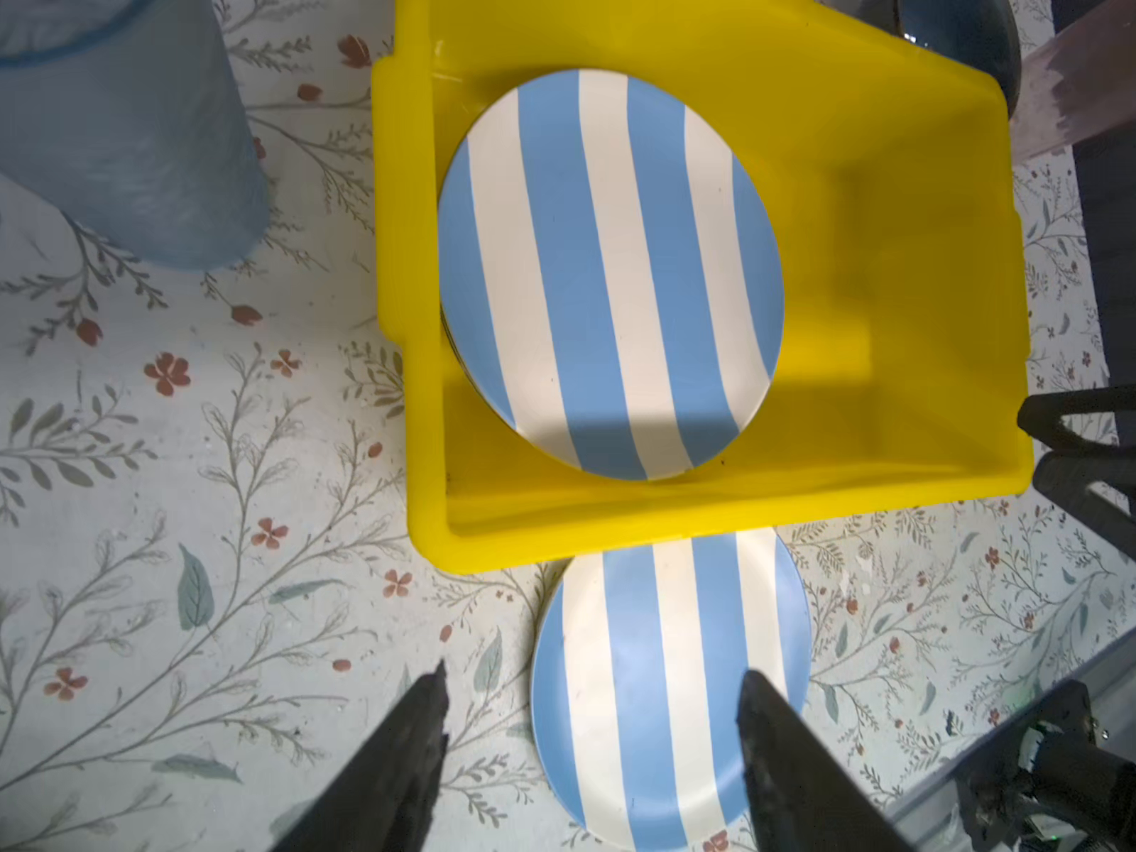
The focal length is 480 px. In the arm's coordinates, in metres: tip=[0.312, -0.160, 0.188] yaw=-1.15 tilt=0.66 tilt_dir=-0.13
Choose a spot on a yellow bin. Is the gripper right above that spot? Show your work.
Yellow bin: at (901, 258)
Going straight down, the gripper lands at: (458, 557)
Error right in the image ~ 0.309 m
Error up in the image ~ 0.187 m
Image right, in the arm's axes = (cos(yaw), sin(yaw)) = (cos(-1.15), sin(-1.15)) = (0.408, -0.913)
Image up, in the arm's axes = (-sin(yaw), cos(yaw)) = (0.913, 0.408)
Move = error right * image right + error up * image up = 0.309 * (0.408, -0.913) + 0.187 * (0.913, 0.408) = (0.297, -0.206) m
Target = tip + move = (0.312, -0.160) + (0.297, -0.206) = (0.609, -0.366) m
Length of the move = sqrt(0.297**2 + (-0.206)**2) = 0.361 m
Lined up (within 0.02 m)? 0.361 >= 0.02, so no
